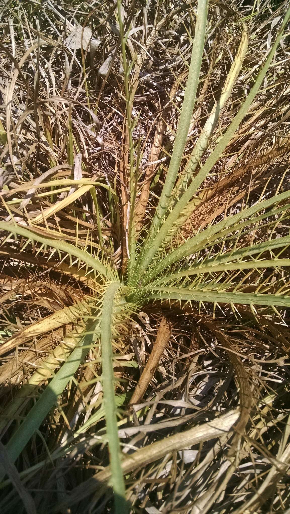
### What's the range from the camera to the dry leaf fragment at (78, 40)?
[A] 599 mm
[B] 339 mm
A

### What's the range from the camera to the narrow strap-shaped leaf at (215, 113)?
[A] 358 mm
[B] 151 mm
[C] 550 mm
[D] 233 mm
C

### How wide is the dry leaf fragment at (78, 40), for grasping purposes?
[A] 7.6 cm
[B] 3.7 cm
B

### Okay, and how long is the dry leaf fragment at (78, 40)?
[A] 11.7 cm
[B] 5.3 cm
B

